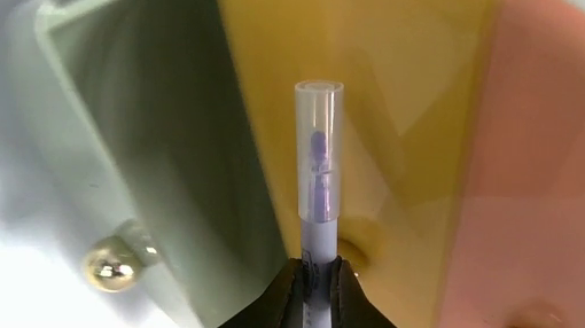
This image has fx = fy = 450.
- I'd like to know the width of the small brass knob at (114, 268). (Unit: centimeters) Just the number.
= 2.1
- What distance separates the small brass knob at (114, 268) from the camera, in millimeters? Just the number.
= 179
